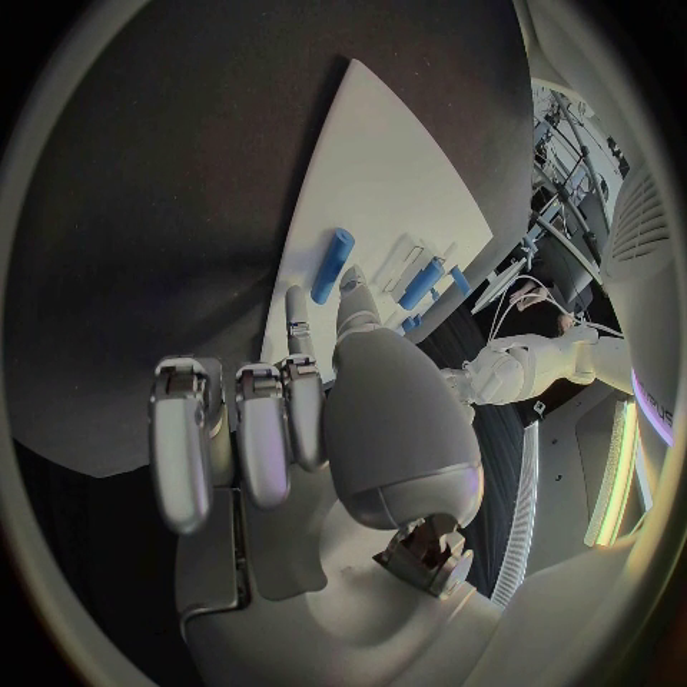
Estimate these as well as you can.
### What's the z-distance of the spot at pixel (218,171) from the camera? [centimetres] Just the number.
6.3

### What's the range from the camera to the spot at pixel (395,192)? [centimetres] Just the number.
11.9

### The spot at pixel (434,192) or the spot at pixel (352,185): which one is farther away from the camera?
spot at pixel (434,192)

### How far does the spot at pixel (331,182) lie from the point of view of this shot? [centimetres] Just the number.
9.3

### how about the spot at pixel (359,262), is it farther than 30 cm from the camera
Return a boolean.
false

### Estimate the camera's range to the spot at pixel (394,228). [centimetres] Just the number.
14.8

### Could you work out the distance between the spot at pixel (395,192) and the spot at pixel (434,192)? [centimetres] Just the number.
4.7

